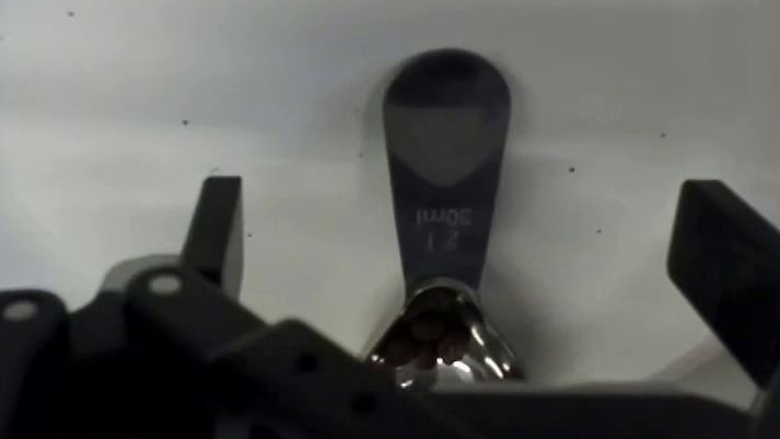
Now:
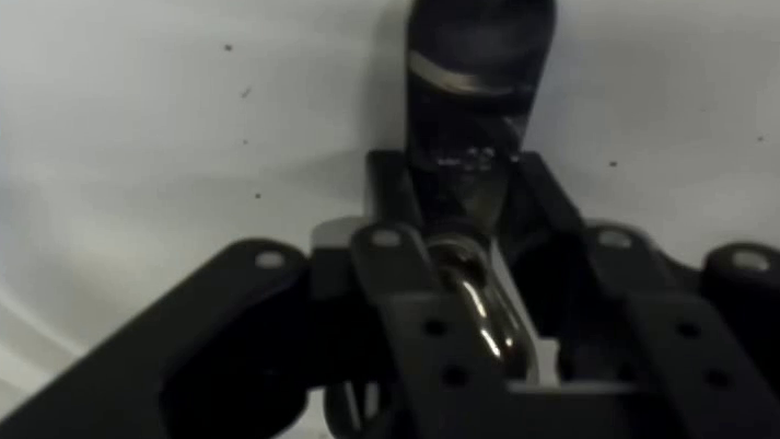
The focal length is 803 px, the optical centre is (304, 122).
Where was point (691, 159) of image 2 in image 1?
[637, 182]
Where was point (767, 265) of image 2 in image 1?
on the gripper
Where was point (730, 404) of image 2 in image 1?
on the gripper
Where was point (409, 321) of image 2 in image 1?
on the gripper
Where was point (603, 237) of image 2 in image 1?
on the gripper
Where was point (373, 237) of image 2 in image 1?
on the gripper
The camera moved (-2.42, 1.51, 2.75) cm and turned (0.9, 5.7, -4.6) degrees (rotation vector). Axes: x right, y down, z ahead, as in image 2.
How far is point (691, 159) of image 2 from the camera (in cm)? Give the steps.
Match in image 1: (637, 182)
Lens distortion: small
With the camera's turn undone = (637, 182) rotated by (-0.9, -5.7, 4.6) degrees = (541, 215)
Disparity in x = 541 − 691 = -150 px
Pixels from centre = 541 − 304 = 237 px
Depth = (focal length × move right − pixels from centre × move ahead) / disparity = (803 × (-2.42) − 237 × 2.75) / (-150) = (-1943.26 − 651.75) / (-150) = -2595.01 / (-150) = 17.3 cm
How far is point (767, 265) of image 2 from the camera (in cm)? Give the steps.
Match in image 1: it moves with the camera, so can't triangulate
Depth ≈ 11.8 cm
